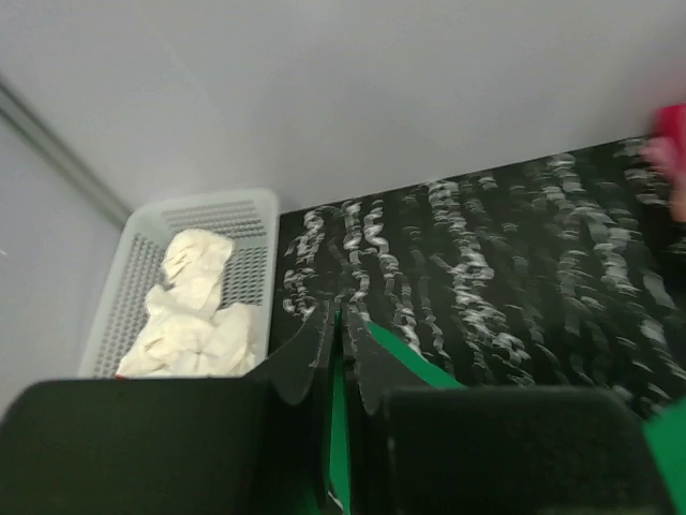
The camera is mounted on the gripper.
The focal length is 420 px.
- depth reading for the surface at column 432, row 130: 65.0 centimeters.
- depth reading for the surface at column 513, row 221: 66.5 centimeters.
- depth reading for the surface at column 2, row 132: 49.7 centimeters.
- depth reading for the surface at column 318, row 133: 62.4 centimeters.
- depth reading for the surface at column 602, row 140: 71.7 centimeters.
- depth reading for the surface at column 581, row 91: 62.0 centimeters.
